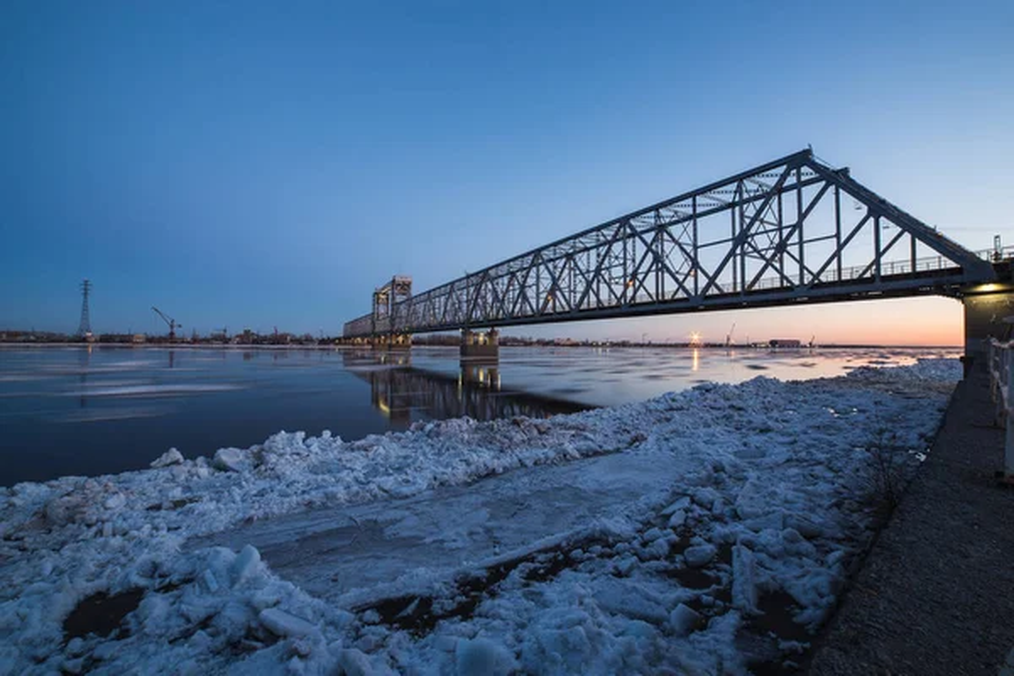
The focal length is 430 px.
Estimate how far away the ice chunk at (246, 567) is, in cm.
384.2
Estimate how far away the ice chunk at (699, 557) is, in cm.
395.9
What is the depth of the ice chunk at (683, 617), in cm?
299.0
